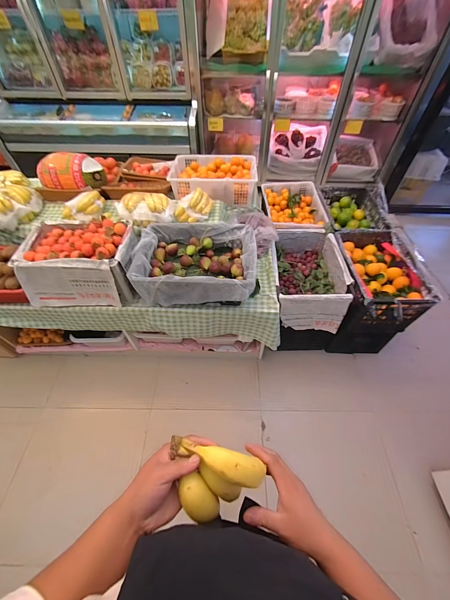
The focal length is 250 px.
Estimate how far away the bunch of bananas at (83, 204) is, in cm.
120.2
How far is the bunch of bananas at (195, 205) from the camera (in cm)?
121.4
